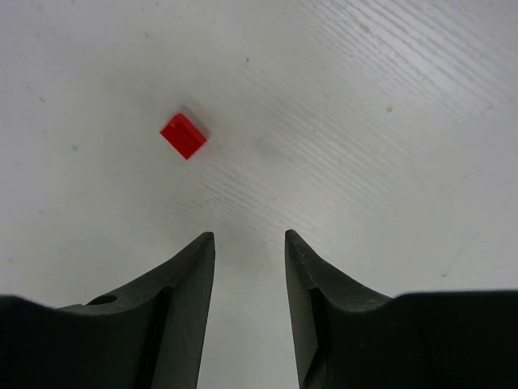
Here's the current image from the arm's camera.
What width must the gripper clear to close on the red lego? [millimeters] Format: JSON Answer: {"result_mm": 23}
